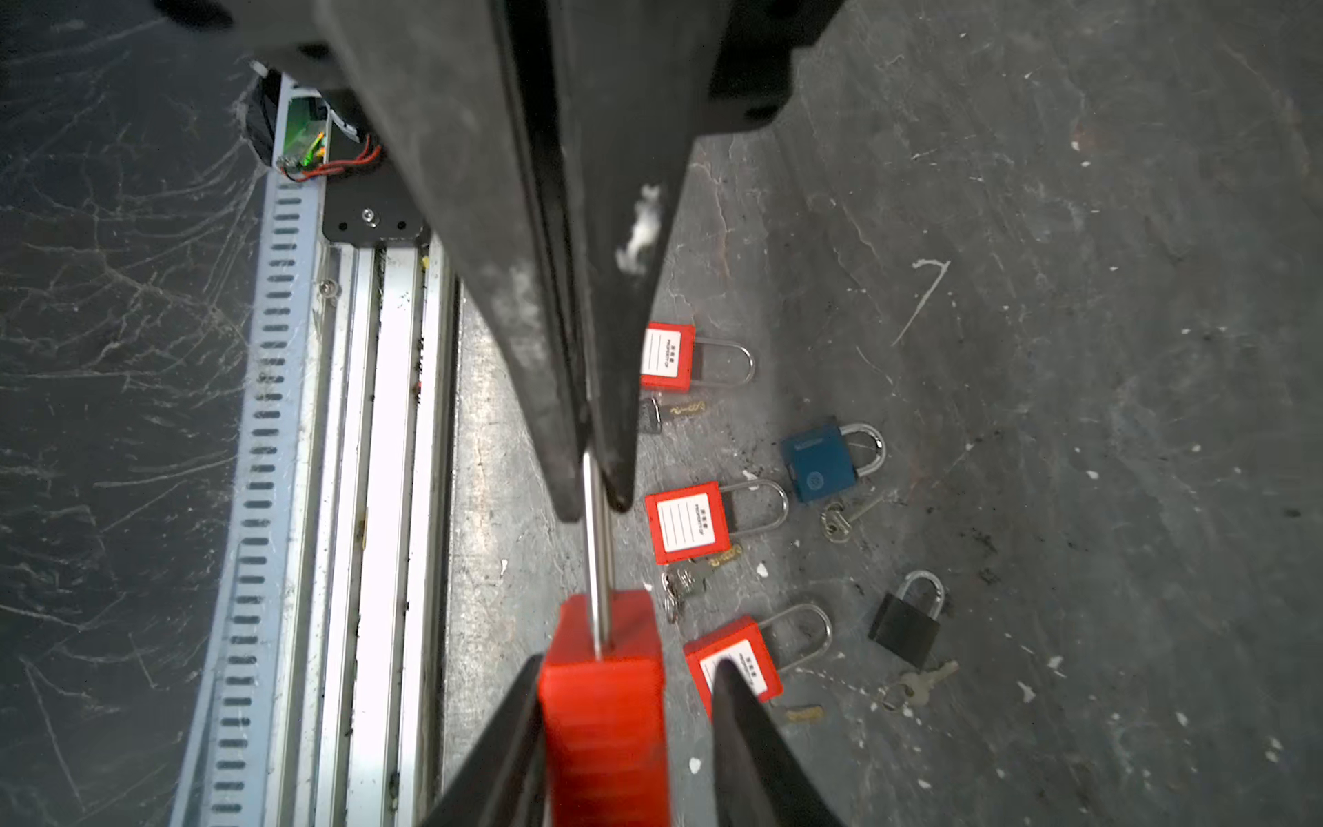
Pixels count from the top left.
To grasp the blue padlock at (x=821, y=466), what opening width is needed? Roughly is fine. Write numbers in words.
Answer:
Four centimetres
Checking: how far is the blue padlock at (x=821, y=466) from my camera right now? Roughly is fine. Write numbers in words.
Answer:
Twenty-eight centimetres
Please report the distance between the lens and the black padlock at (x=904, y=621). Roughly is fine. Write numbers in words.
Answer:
Twenty-seven centimetres
